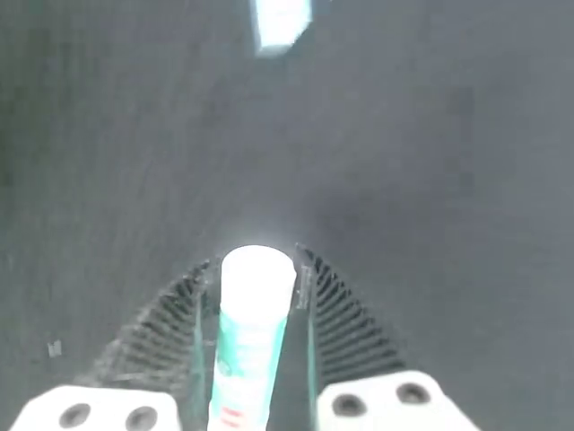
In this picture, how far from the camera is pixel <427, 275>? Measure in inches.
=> around 9.2 inches
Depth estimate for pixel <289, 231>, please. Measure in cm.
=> around 21.3 centimeters
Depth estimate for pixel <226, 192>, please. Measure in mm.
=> around 203 millimeters
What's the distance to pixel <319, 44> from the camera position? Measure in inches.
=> around 8.3 inches
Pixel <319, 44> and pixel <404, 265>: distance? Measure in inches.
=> around 5.1 inches
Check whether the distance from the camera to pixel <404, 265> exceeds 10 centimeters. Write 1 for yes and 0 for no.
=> 1
